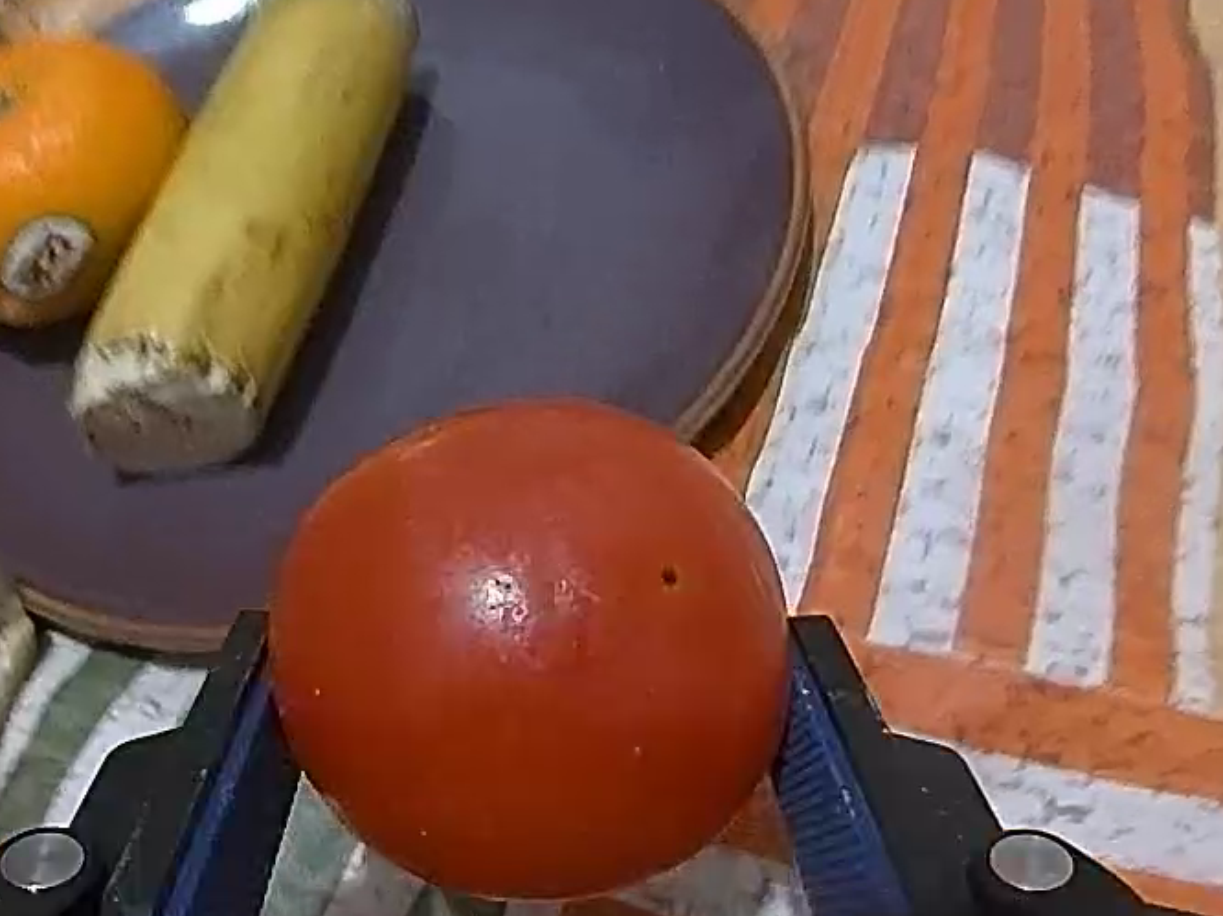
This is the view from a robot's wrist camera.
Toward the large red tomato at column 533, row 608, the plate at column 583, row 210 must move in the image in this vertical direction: down.
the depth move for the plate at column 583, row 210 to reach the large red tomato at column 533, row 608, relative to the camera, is closer
